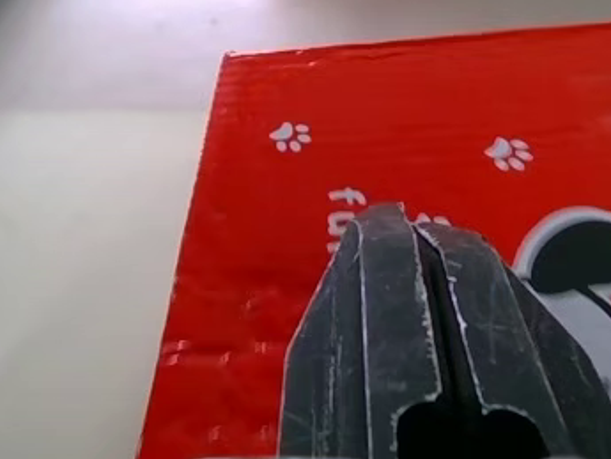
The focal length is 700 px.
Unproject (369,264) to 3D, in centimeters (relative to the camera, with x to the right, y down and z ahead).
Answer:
(0.7, 0.4, 7.7)

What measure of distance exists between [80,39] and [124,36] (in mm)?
33

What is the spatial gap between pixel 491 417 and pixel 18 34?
1.500 ft

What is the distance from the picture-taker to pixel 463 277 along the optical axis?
7.4 cm

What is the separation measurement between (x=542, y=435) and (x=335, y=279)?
2.8 centimetres

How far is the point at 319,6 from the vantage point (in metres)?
0.359

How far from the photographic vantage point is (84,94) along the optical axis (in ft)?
1.265

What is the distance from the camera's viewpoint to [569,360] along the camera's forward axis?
0.065 metres

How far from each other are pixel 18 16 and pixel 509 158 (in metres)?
0.402

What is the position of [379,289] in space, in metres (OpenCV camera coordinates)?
(0.008, 0.006, 0.073)

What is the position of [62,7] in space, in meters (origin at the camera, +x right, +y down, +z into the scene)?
(-0.154, -0.142, 0.449)

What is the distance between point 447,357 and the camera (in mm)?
67

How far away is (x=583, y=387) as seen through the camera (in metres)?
0.063

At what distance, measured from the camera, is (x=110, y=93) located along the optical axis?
378 millimetres

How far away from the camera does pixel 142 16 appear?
0.411 metres

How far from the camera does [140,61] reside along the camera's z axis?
15.18 inches
